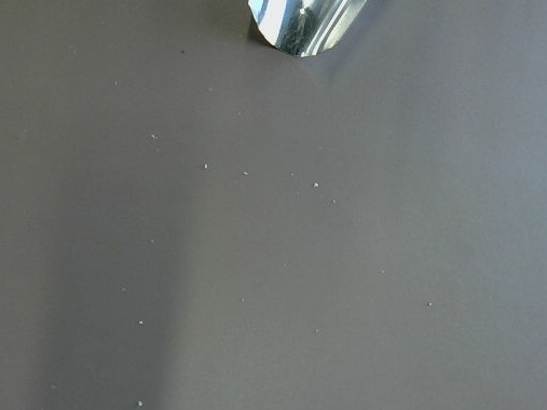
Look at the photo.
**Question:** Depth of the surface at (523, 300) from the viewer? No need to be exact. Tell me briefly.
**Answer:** Around 0.36 meters.

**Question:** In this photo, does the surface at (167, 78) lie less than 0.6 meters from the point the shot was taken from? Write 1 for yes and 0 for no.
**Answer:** 1

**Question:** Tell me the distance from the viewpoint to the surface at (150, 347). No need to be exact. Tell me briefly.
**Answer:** Roughly 0.36 meters from the viewpoint.

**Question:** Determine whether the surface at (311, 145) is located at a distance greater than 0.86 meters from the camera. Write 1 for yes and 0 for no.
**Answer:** 0

